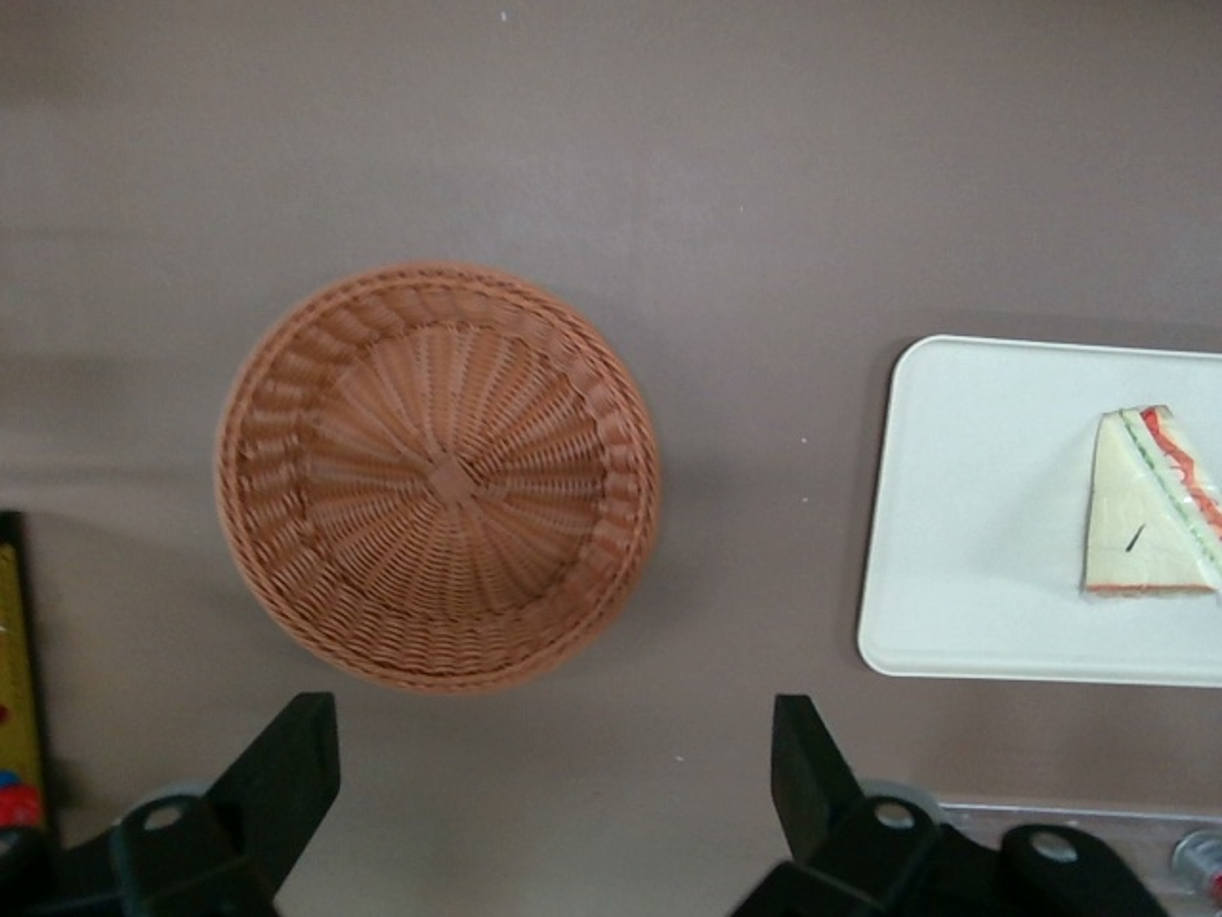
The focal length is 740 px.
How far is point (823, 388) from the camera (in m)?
0.546
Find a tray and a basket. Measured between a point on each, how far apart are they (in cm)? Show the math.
Tray: pixel (974, 568), depth ≈ 57.6 cm
Basket: pixel (440, 449), depth ≈ 53.3 cm
Offset in the image plane ≈ 41.7 cm
Depth offset = 57.6 − 53.3 = 4.3 cm
Distance = √(offset in the image plane² + depth offset²) = √(41.7² + 4.3²) = 41.9 cm
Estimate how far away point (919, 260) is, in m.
0.530
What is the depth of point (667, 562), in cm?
56.7
